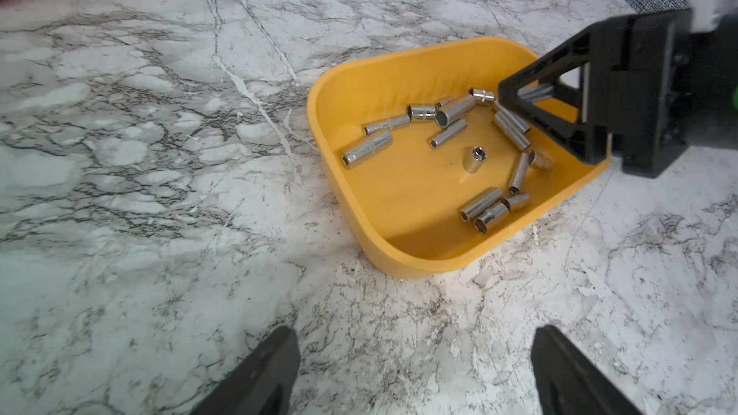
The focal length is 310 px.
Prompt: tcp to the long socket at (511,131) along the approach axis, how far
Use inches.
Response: Approximately 9.0 in.

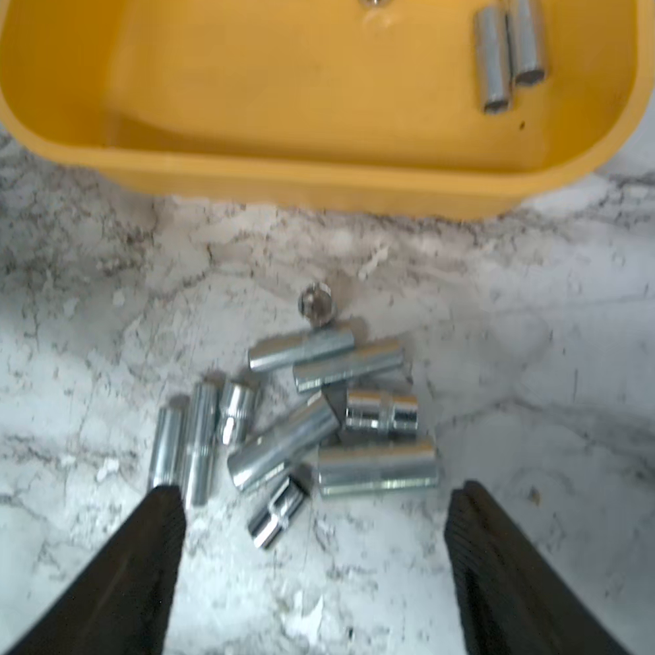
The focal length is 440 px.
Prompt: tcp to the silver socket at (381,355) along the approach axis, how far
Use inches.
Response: Approximately 3.7 in.

